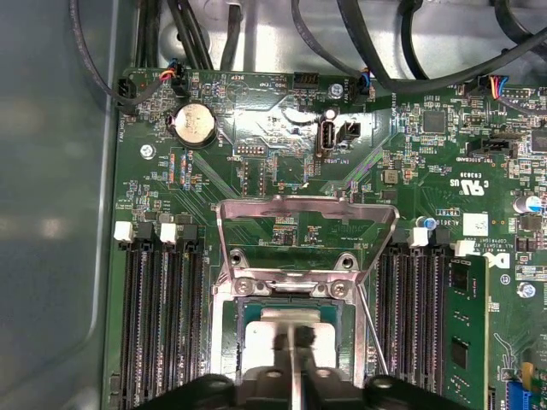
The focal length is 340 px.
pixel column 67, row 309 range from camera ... 13.9 centimetres.
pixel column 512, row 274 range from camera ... 17.3 centimetres.
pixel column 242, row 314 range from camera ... 16.5 centimetres.
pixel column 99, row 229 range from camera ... 16.2 centimetres.
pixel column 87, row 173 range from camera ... 15.1 centimetres.
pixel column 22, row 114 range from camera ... 10.8 centimetres.
